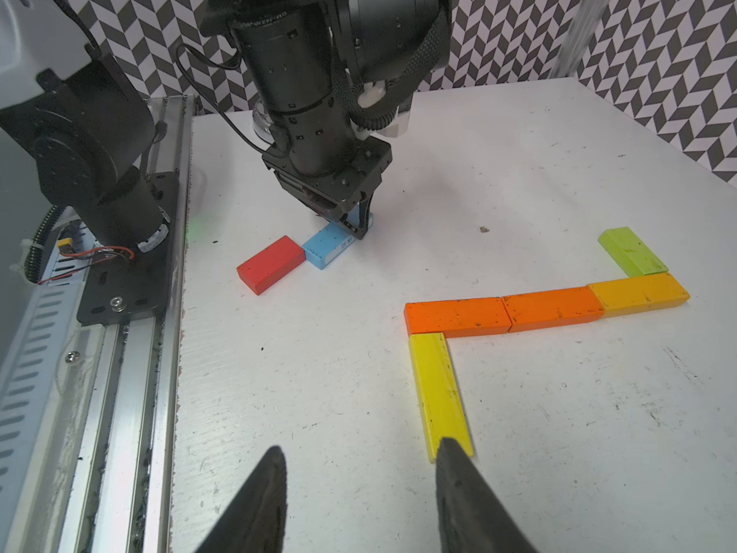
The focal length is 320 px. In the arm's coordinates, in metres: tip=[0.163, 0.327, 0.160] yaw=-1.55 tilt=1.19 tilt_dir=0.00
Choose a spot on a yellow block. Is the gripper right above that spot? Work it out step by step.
Yellow block: at (439, 391)
Spot straight below the gripper: (332, 527)
Gap right in the image ≈ 0.079 m
Gap up in the image ≈ 0.076 m
Image right, in the arm's axes = (cos(yaw), sin(yaw)) = (cos(-1.55), sin(-1.55)) = (0.021, -1.000)
Image up, in the arm's axes = (-sin(yaw), cos(yaw)) = (1.000, 0.021)
Move = gap right × image right + gap up × image up = 0.079 × (0.021, -1.000) + 0.076 × (1.000, 0.021) = (0.078, -0.077) m
Goal = tip + move = (0.163, 0.327) + (0.078, -0.077) = (0.241, 0.250) m
Length of the move = √(0.078² + (-0.077)²) = 0.110 m
Lined up (within 0.02 m)? 0.110 ≥ 0.02, so no
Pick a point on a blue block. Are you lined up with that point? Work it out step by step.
Blue block: at (326, 246)
Spot straight below the gripper: (332, 527)
Gap right in the image ≈ -0.008 m
Gap up in the image ≈ 0.217 m
Image right, in the arm's axes = (cos(yaw), sin(yaw)) = (cos(-1.55), sin(-1.55)) = (0.021, -1.000)
Image up, in the arm's axes = (-sin(yaw), cos(yaw)) = (1.000, 0.021)
Move = gap right × image right + gap up × image up = -0.008 × (0.021, -1.000) + 0.217 × (1.000, 0.021) = (0.217, 0.013) m
Goal = tip + move = (0.163, 0.327) + (0.217, 0.013) = (0.380, 0.340) m
Length of the move = √(0.217² + 0.013²) = 0.217 m
Lined up (within 0.02 m)? 0.217 ≥ 0.02, so no
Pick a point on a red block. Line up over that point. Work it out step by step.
Red block: at (270, 270)
Spot straight below the gripper: (332, 527)
Gap right in the image ≈ -0.061 m
Gap up in the image ≈ 0.184 m
Image right, in the arm's axes = (cos(yaw), sin(yaw)) = (cos(-1.55), sin(-1.55)) = (0.021, -1.000)
Image up, in the arm's axes = (-sin(yaw), cos(yaw)) = (1.000, 0.021)
Move = gap right × image right + gap up × image up = -0.061 × (0.021, -1.000) + 0.184 × (1.000, 0.021) = (0.183, 0.065) m
Goal = tip + move = (0.163, 0.327) + (0.183, 0.065) = (0.346, 0.392) m
Length of the move = √(0.183² + 0.065²) = 0.194 m
Lined up already (within 0.02 m)? 0.194 ≥ 0.02, so no
